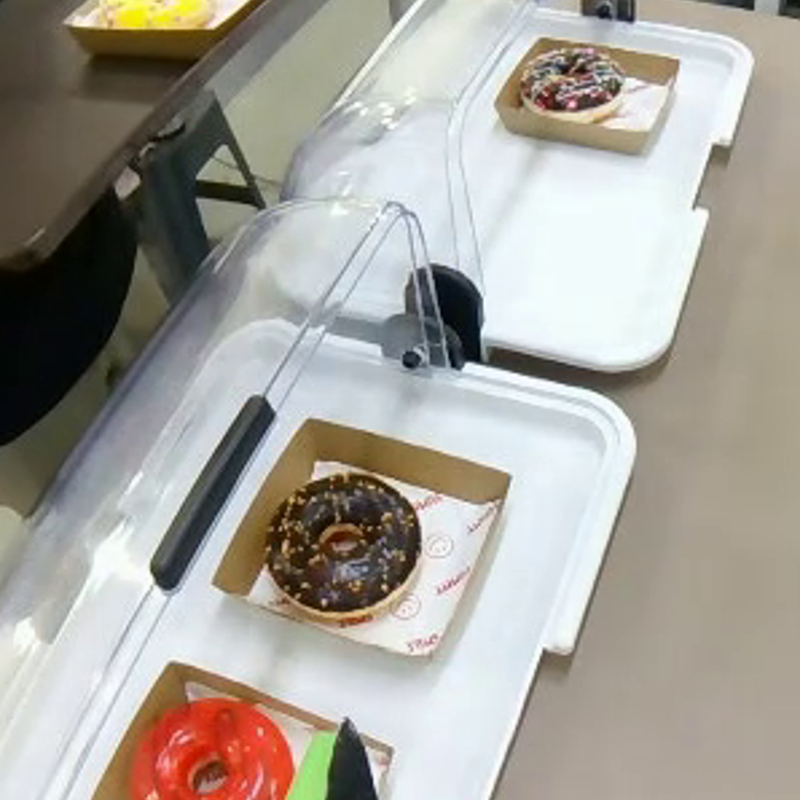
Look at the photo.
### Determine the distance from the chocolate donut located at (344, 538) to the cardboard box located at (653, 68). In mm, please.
approx. 559 millimetres

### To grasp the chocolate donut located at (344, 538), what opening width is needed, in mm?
approx. 90 millimetres

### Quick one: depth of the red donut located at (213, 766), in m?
approx. 0.48 metres

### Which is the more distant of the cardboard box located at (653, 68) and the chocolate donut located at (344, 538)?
the cardboard box

